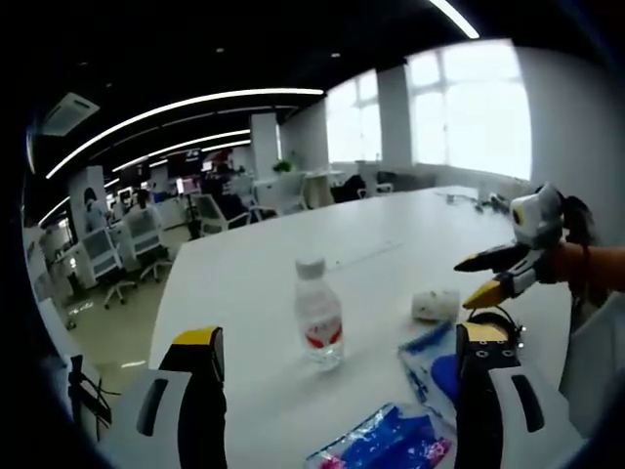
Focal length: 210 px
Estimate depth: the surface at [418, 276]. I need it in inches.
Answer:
Around 18.5 inches.
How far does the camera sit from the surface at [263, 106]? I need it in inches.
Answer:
Around 161.4 inches.
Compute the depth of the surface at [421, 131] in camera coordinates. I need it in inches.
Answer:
Around 93.2 inches.
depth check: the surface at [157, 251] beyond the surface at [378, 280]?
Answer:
Yes.
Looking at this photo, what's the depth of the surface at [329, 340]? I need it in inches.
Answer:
Around 9.1 inches.
